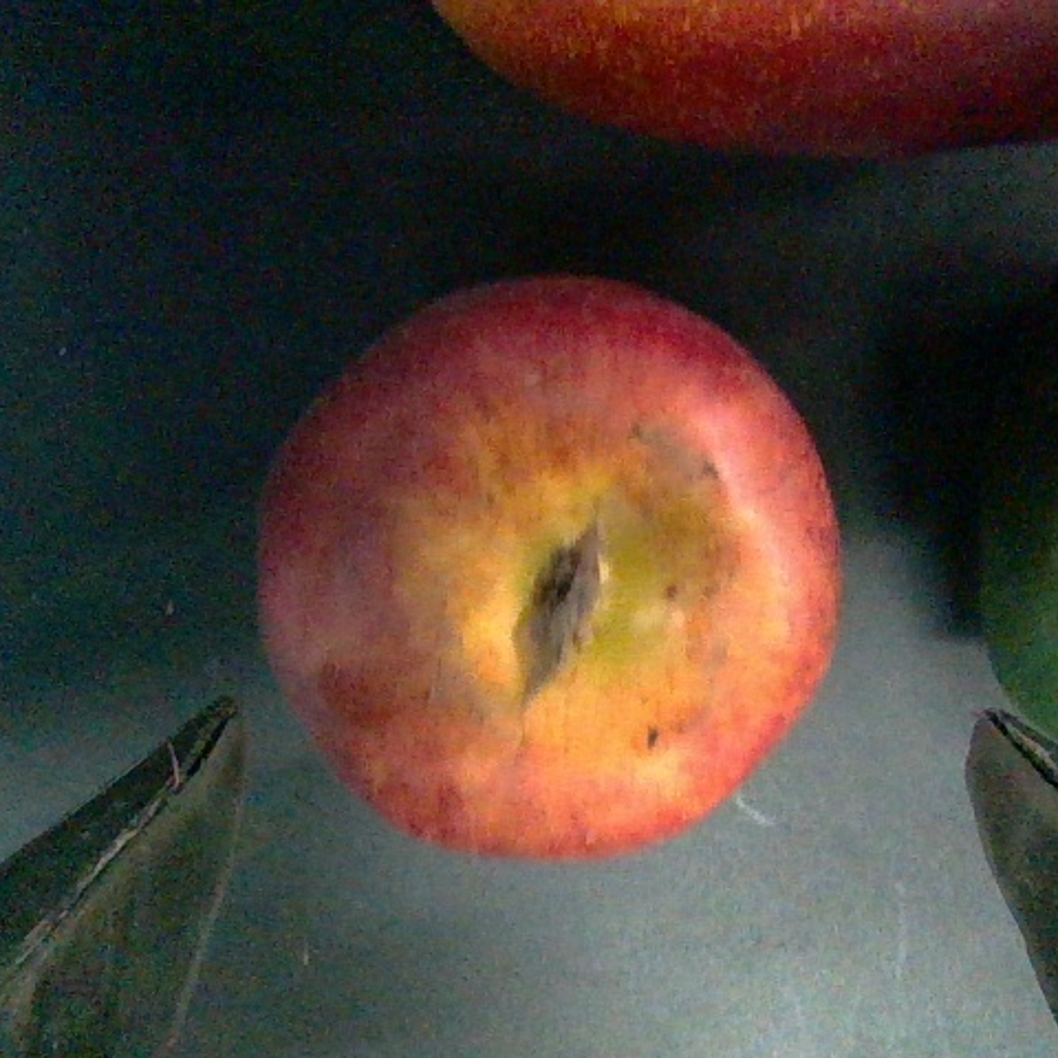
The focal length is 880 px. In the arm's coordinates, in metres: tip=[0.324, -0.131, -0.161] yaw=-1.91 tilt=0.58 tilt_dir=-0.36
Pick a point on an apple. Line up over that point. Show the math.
Apple: at (549, 560)
Where the gripper would land: (602, 736)
Gap right in the picture: about -0.007 m
Gap up in the picture: about 0.019 m
Picture right, in the arm's axes = (cos(yaw), sin(yaw)) = (cos(-1.91), sin(-1.91)) = (-0.333, -0.943)
Picture up, in the arm's axes = (-sin(yaw), cos(yaw)) = (0.943, -0.333)
Move = gap right * picture right + gap up * picture up = -0.007 * (-0.333, -0.943) + 0.019 * (0.943, -0.333) = (0.020, 0.000) m
New position = tip + move = (0.324, -0.131) + (0.020, 0.000) = (0.344, -0.131) m
Distance to move = sqrt(0.020^2 + 0.000^2) = 0.02000 m
Lined up already (within 0.02 m)? 0.02000 >= 0.02, so no
